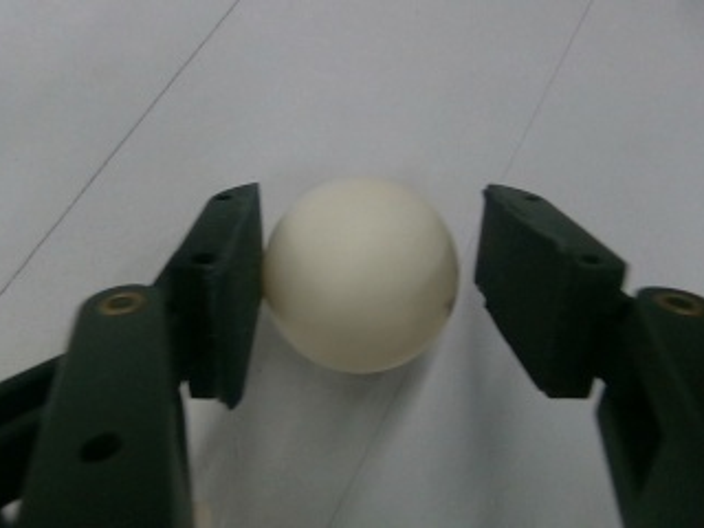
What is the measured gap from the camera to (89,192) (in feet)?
0.385

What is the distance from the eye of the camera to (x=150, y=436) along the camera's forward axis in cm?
5.2

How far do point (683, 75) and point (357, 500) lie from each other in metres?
0.163

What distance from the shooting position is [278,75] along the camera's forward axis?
13.4cm

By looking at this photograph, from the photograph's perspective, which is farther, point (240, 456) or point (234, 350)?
point (240, 456)

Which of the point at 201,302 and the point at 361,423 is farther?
the point at 361,423

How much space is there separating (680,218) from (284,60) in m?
0.124

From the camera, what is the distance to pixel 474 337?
12.2cm

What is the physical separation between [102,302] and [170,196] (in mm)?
54

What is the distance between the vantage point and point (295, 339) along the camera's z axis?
9.5cm

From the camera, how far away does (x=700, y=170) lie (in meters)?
0.147

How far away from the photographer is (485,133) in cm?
13.9

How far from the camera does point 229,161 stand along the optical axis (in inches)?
4.93

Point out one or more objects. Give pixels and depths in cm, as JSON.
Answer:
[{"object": "white ball", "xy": [359, 273], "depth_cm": 8.9}]

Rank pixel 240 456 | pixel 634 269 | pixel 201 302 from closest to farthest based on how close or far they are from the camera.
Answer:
pixel 201 302
pixel 240 456
pixel 634 269

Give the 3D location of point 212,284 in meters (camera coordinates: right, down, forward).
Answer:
(-0.022, 0.003, 0.073)

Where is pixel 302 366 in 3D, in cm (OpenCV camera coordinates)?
(-1.2, 2.4, 11.4)

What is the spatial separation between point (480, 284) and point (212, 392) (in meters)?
0.067
